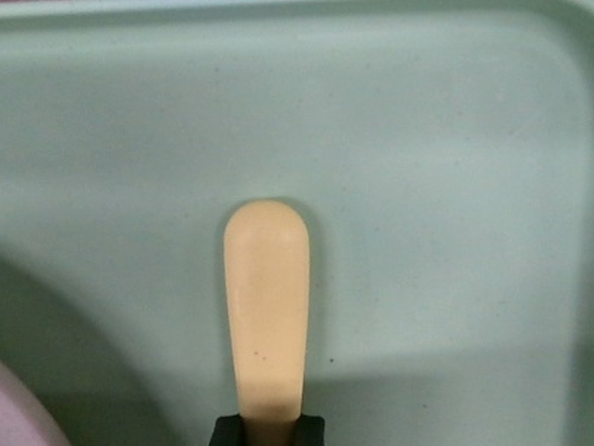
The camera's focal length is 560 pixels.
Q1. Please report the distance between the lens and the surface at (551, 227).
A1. I'd estimate 14.6 centimeters.

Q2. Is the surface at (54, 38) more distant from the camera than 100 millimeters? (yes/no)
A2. Yes

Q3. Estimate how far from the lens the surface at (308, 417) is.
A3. It's about 15.6 centimeters away.

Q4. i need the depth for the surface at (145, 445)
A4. I'd say 16.7 centimeters.

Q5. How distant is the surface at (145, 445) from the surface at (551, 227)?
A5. Just about 13.1 centimeters.

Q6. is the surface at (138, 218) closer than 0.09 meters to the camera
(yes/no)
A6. No

